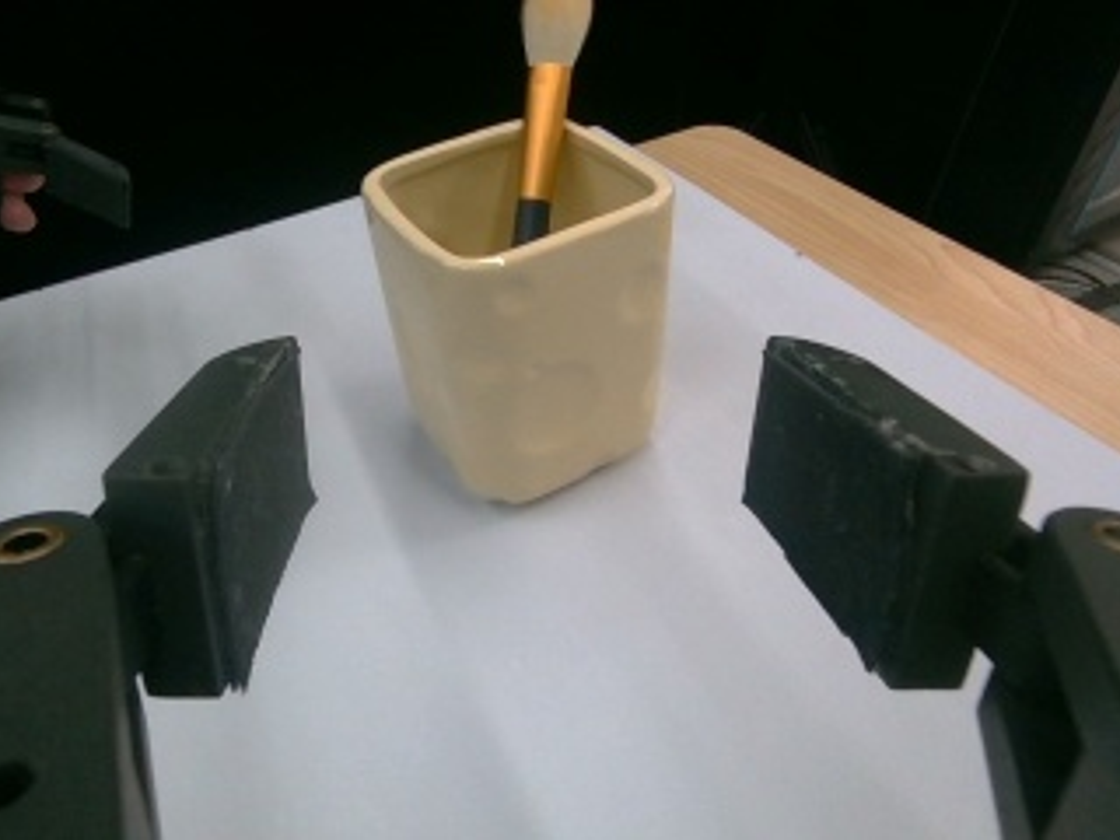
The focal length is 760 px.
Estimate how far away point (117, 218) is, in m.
0.311
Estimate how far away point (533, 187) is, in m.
0.267
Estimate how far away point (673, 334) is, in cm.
35.5
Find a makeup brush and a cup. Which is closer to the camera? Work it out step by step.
Makeup brush: at (558, 40), depth: about 25.8 cm
Cup: at (530, 323), depth: about 22.7 cm
Comparison: 22.7 < 25.8
Closer to the camera: cup
